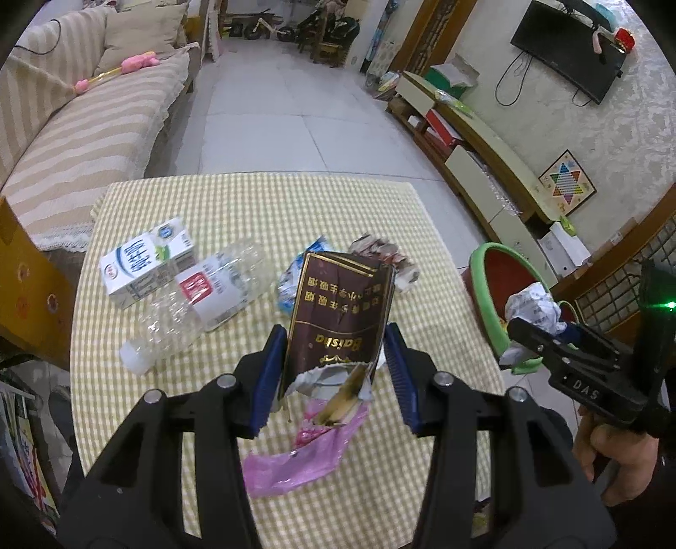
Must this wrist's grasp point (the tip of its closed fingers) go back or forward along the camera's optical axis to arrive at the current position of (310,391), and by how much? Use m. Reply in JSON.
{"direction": "back", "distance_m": 0.028}

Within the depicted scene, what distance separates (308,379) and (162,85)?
108.2cm

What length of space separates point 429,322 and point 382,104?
7.407 ft

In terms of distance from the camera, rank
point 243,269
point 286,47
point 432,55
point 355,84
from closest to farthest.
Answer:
point 243,269, point 432,55, point 355,84, point 286,47

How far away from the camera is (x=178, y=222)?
0.248 metres

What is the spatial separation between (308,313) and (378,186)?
1.246ft

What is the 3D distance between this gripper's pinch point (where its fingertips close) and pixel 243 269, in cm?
13.0

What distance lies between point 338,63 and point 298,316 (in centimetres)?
330.4

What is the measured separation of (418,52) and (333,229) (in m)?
2.529

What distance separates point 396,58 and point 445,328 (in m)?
2.854

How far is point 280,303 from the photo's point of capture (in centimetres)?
25.6

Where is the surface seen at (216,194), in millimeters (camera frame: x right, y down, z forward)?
(-171, -101, 331)

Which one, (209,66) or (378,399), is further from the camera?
(209,66)

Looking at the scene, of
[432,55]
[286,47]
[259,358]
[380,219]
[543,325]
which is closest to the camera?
[259,358]

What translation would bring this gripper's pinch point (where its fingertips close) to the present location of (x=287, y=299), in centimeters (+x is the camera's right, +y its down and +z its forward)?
(-4.9, -0.2, 11.8)

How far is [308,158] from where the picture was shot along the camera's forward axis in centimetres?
118.5

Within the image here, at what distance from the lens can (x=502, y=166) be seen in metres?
1.076

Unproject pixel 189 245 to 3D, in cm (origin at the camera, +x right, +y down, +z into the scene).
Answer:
(-15.3, -2.0, 23.8)

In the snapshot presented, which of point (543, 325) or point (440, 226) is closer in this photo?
point (543, 325)

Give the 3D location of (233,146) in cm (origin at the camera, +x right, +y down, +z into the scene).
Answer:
(-50.1, -57.0, 108.4)

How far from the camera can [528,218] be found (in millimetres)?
1007

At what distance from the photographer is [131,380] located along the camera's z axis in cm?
17.7

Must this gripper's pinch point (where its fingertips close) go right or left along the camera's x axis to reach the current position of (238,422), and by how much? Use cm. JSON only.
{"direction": "left", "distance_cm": 2.9}

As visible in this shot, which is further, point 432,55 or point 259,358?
point 432,55

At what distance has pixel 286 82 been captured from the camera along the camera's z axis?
5.670 feet

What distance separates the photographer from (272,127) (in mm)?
1264

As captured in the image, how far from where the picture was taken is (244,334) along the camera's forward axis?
0.245 meters
